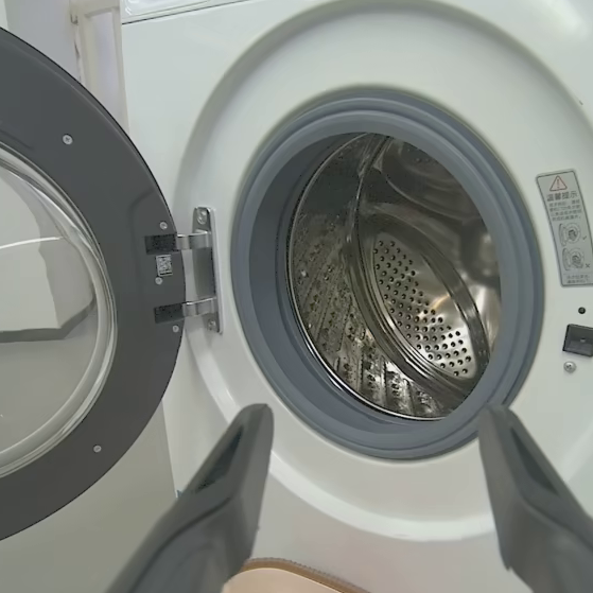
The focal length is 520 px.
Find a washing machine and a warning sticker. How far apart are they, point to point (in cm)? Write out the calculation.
Washing machine: pixel (423, 221), depth: about 79.2 cm
Warning sticker: pixel (564, 205), depth: about 36.1 cm
Offset in the image plane: about 9.1 cm
Depth offset = 79.2 - 36.1 = 43.1 cm
Straight-line distance = sqrt(offset in the image plane^2 + depth offset^2) = sqrt(9.1^2 + 43.1^2) = 44.1 cm
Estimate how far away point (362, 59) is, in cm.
41.1
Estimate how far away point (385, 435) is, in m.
0.509
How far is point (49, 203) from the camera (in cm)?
42.1
